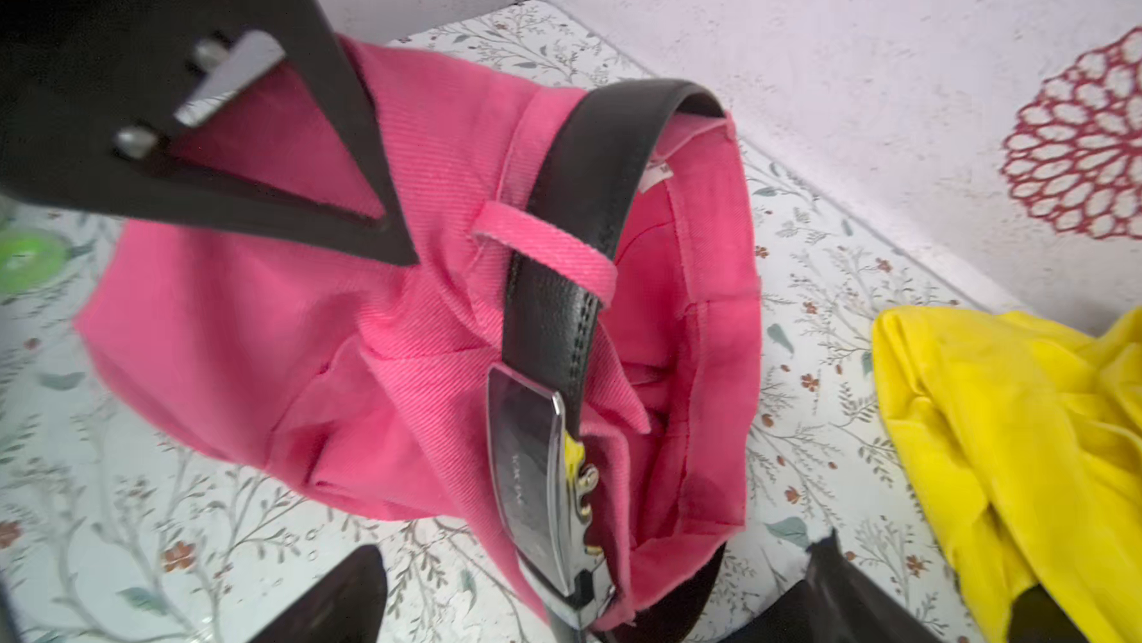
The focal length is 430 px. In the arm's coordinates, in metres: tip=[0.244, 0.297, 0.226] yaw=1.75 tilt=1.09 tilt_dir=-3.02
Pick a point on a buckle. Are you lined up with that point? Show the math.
Buckle: at (544, 478)
Going straight down, the gripper lands at: (580, 597)
Error right in the image ≈ -0.014 m
Error up in the image ≈ 0.025 m
Image right, in the arm's axes = (cos(yaw), sin(yaw)) = (cos(1.75), sin(1.75)) = (-0.178, 0.984)
Image up, in the arm's axes = (-sin(yaw), cos(yaw)) = (-0.984, -0.178)
Move = error right × image right + error up × image up = -0.014 × (-0.178, 0.984) + 0.025 × (-0.984, -0.178) = (-0.022, -0.018) m
Target = tip + move = (0.244, 0.297) + (-0.022, -0.018) = (0.222, 0.279) m
Distance to move = √((-0.022)² + (-0.018)²) = 0.028 m
Lined up (within 0.02 m)? 0.028 ≥ 0.02, so no
